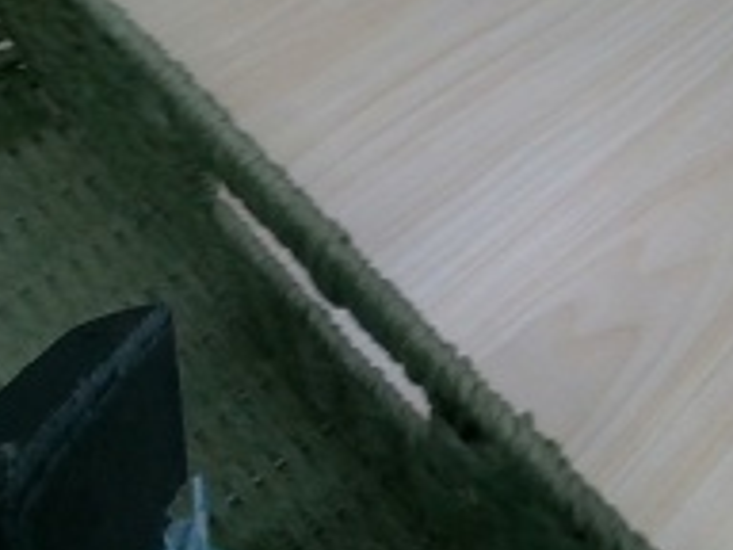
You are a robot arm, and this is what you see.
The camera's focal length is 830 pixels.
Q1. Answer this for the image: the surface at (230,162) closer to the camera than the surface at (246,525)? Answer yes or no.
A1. yes

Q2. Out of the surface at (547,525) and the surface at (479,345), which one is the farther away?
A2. the surface at (479,345)

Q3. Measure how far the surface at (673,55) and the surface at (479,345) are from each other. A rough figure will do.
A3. about 6 inches

